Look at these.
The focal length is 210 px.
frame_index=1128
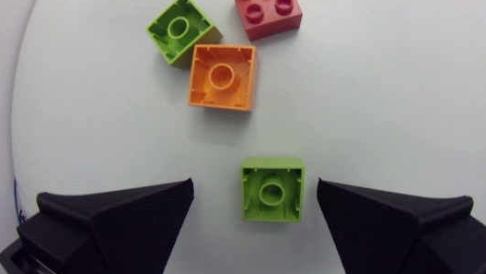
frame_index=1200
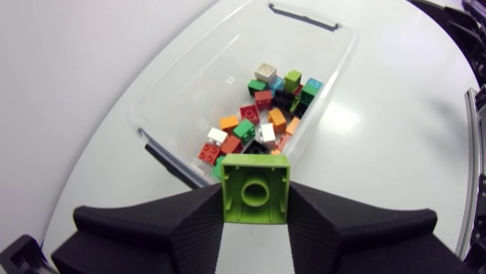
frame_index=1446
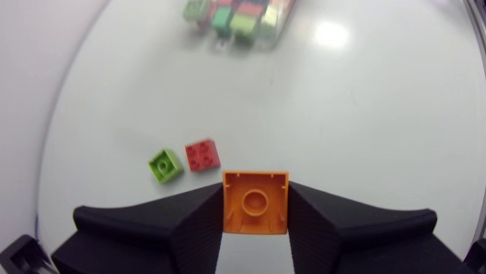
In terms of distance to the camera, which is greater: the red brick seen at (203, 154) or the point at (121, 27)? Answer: the point at (121, 27)
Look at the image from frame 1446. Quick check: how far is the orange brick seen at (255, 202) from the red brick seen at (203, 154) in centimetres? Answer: 13.6 cm
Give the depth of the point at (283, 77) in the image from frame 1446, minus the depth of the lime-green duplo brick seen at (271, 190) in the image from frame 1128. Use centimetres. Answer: 13.8 cm
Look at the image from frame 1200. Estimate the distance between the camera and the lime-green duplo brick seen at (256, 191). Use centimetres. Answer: 10.5 cm
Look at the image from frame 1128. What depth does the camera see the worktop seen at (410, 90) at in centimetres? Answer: 10.1 cm
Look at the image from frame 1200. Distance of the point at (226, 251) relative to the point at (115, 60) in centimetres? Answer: 50.6 cm
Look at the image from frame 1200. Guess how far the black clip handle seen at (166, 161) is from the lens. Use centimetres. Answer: 20.2 cm
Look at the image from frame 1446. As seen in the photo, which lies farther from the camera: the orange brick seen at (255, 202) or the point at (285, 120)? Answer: the point at (285, 120)
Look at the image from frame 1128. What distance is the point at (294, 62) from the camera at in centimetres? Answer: 11.3 cm
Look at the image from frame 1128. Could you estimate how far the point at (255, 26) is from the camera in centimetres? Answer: 9.5 cm
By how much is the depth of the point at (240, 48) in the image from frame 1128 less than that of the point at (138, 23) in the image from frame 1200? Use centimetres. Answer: 35.4 cm
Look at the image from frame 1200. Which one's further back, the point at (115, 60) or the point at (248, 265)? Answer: the point at (115, 60)
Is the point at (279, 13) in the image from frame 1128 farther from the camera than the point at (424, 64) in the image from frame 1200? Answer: no
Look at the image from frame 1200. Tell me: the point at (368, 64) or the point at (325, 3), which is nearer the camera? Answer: the point at (368, 64)
